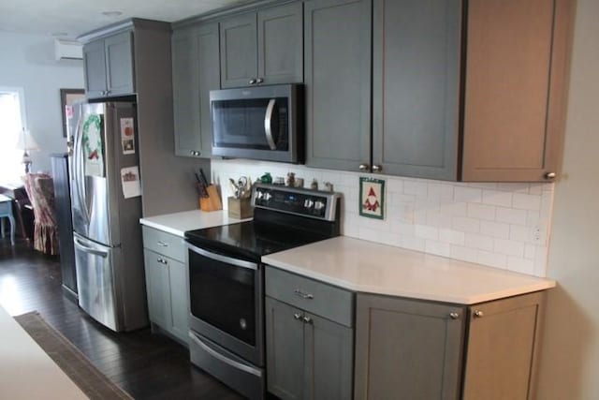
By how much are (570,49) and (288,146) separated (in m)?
1.38

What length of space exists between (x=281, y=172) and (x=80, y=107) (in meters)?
1.61

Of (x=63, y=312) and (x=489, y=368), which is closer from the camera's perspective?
(x=489, y=368)

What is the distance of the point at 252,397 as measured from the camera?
109 inches

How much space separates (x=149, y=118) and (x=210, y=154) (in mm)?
553

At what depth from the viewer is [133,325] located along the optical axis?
3715 mm

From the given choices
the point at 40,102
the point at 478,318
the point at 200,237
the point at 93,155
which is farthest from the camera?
the point at 40,102

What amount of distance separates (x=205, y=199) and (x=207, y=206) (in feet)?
0.19

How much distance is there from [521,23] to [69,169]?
344 cm

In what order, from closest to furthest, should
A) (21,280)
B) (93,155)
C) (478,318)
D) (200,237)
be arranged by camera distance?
(478,318), (200,237), (93,155), (21,280)

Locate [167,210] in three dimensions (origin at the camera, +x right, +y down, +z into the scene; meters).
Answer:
(-0.98, 0.08, 3.71)

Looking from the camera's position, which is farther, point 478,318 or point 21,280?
point 21,280

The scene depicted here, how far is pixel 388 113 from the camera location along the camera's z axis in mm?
2285

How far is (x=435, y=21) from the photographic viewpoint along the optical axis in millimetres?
2055

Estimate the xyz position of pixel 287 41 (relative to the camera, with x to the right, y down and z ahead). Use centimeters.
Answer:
(-6, -86, 270)

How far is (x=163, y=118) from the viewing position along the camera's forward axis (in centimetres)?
361

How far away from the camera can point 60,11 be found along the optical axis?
3.24 meters

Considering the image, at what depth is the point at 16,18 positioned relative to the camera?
11.8 ft

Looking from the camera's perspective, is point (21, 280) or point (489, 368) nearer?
point (489, 368)

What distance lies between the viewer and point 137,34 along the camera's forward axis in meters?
3.39

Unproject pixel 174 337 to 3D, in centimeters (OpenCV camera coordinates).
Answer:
(-88, 97, 352)

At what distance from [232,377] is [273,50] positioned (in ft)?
6.13

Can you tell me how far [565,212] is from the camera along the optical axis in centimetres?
208
